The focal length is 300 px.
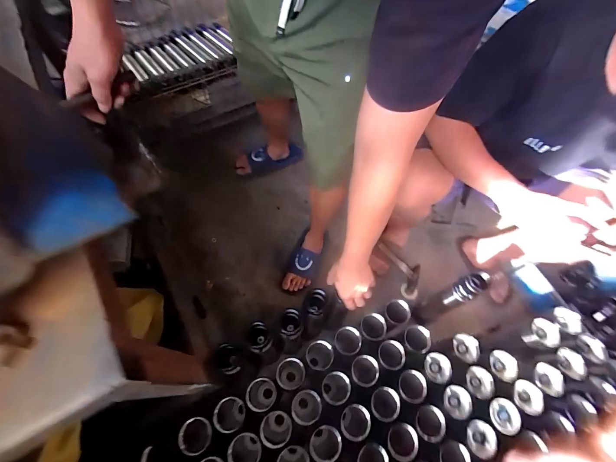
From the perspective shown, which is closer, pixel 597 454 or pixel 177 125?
pixel 597 454

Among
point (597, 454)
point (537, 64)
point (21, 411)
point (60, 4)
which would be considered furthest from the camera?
point (60, 4)

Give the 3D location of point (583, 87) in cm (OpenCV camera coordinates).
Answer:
(57.3, -29.9, 61.8)

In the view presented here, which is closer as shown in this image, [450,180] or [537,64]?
[537,64]

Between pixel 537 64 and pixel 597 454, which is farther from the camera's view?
pixel 537 64

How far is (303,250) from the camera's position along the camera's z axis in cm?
105.9

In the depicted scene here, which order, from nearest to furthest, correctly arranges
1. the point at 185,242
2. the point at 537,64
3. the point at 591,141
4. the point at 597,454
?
the point at 597,454
the point at 537,64
the point at 591,141
the point at 185,242

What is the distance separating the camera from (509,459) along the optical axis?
47.5cm

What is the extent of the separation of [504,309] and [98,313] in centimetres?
119.4

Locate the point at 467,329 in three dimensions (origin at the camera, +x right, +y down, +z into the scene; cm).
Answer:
(55.7, 34.5, 103.9)

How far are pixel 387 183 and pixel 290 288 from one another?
730 millimetres

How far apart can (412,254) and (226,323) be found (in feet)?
2.439

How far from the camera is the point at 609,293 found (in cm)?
104.1

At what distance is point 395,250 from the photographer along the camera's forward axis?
1111 millimetres

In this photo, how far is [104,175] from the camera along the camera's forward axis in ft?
0.777

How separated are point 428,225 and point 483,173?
2.054ft

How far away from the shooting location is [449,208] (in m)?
1.214

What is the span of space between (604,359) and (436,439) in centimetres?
48.5

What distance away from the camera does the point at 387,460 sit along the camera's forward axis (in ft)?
2.023

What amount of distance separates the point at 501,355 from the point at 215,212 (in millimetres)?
1068

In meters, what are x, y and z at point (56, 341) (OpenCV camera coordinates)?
(-0.243, 0.106, 0.287)

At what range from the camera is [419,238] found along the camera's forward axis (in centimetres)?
122.0

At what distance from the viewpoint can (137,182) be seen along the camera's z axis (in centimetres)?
27.3
